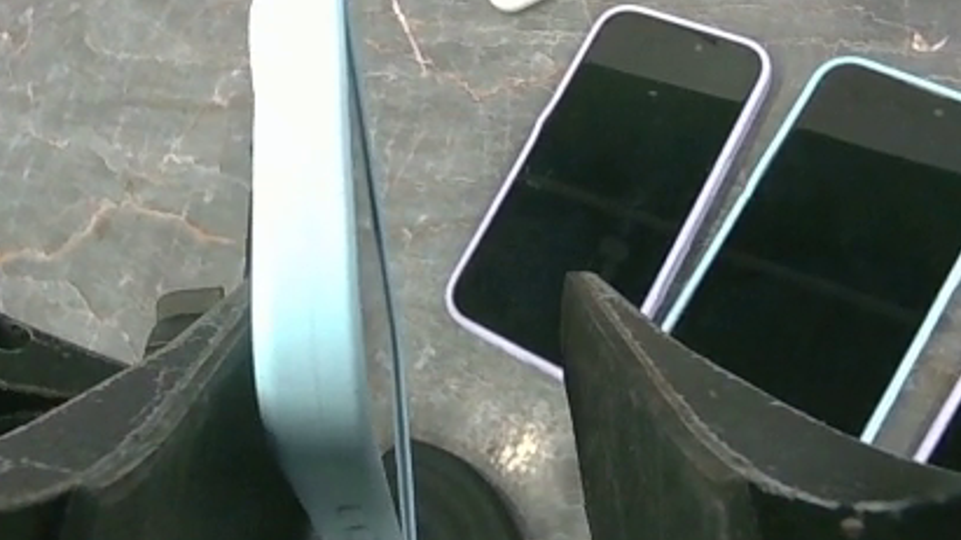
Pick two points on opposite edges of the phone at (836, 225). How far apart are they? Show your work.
Physical span ~ 7.5 cm
Endpoints: (750, 178), (953, 289)
Span in the image = sqrt((953 - 750)**2 + (289 - 178)**2) = 231 px
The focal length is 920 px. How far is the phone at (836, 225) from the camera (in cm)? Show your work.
Distance from the camera = focal length * physical span / span in the image = 920 * 7.5 / 231 = 29.9 cm
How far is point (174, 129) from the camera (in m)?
0.452
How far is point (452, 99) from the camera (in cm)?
40.4
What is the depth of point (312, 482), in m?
0.114
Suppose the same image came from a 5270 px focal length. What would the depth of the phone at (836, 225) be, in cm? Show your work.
Distance from the camera = focal length * physical span / span in the image = 5270 * 7.5 / 231 = 171.1 cm
